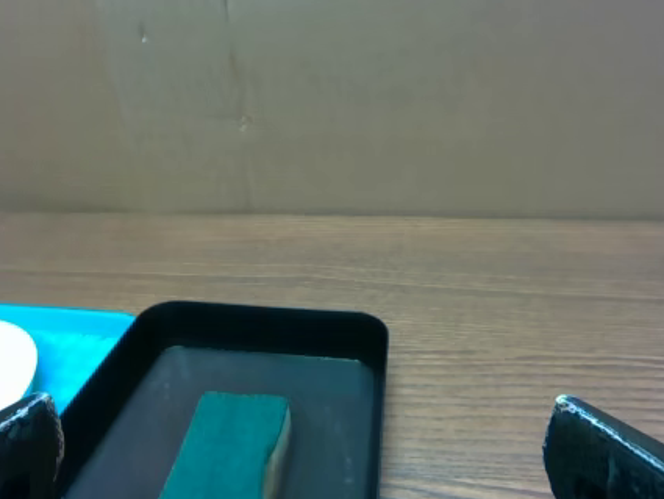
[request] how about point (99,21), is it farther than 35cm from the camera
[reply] Yes.
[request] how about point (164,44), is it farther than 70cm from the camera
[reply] No.
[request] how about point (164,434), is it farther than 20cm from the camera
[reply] Yes.
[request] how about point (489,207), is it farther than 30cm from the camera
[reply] Yes.
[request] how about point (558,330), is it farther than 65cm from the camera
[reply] No.
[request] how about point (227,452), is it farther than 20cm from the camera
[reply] Yes.
